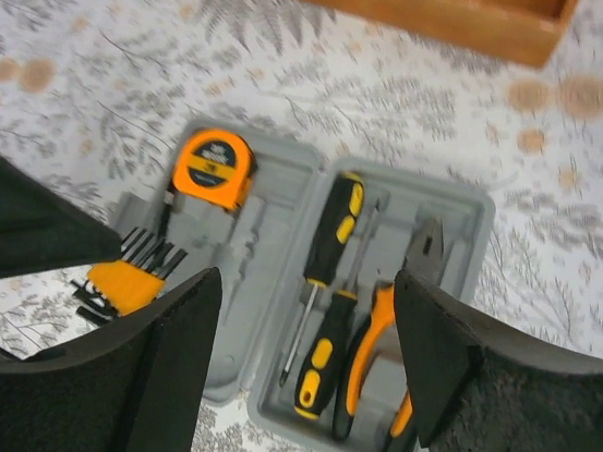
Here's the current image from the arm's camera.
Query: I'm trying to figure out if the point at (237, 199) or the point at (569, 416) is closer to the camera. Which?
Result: the point at (569, 416)
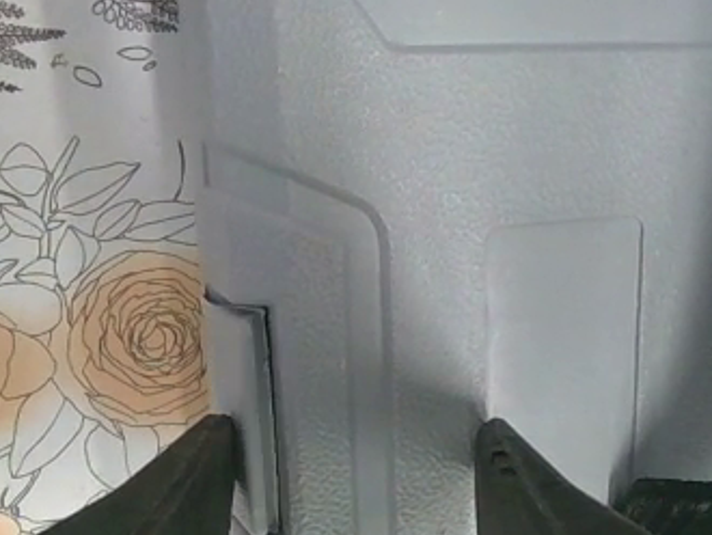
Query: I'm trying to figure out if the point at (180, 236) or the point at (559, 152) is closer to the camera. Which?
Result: the point at (559, 152)
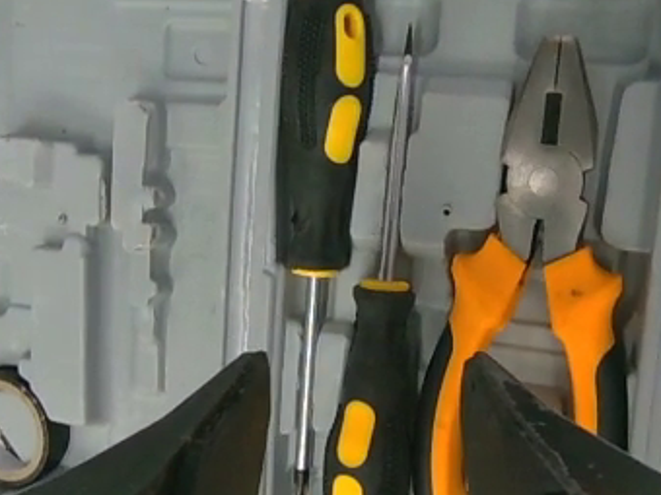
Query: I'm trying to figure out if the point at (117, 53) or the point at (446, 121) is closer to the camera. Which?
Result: the point at (446, 121)
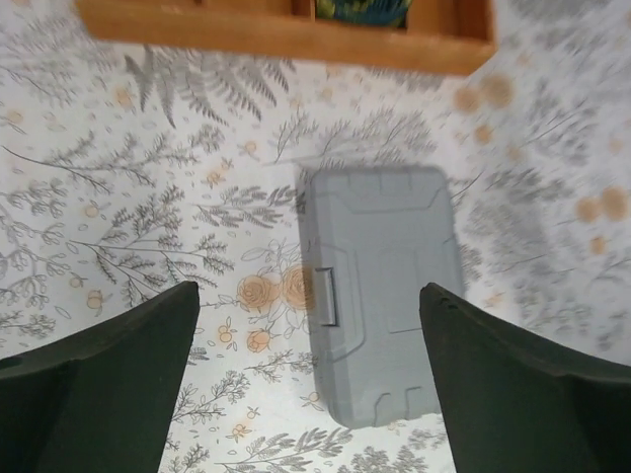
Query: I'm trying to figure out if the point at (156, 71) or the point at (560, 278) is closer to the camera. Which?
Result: the point at (156, 71)
